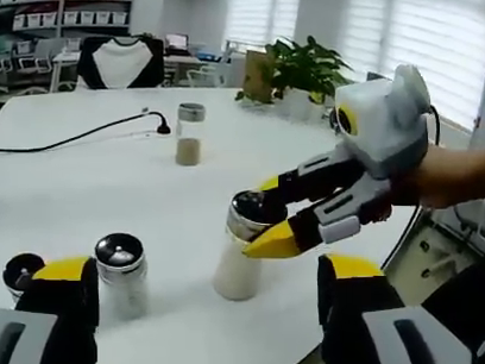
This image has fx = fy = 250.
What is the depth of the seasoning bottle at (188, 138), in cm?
51.6
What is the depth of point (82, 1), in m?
3.73
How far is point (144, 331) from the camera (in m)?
0.19
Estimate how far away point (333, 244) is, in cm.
34.0
